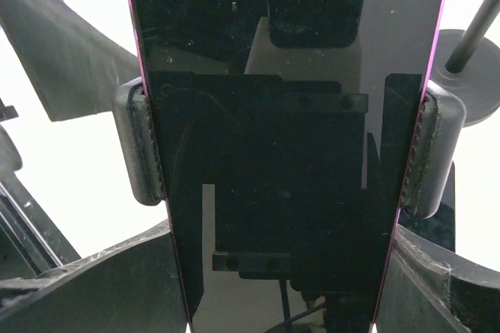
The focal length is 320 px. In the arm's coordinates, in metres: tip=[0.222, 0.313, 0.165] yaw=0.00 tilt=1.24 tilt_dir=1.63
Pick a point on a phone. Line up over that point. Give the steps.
Phone: at (284, 80)
Going straight down, the gripper lands at: (282, 217)
Error right in the picture ≈ 0.015 m
Error up in the picture ≈ 0.014 m
Picture right, in the arm's axes = (cos(yaw), sin(yaw)) = (cos(0.00), sin(0.00)) = (1.000, 0.000)
Picture up, in the arm's axes = (-sin(yaw), cos(yaw)) = (0.000, 1.000)
Move = error right × picture right + error up × picture up = 0.015 × (1.000, 0.000) + 0.014 × (0.000, 1.000) = (0.015, 0.014) m
New position = tip + move = (0.222, 0.313) + (0.015, 0.014) = (0.237, 0.327) m
Length of the move = √(0.015² + 0.014²) = 0.021 m
Lined up already (within 0.02 m)? 0.021 ≥ 0.02, so no
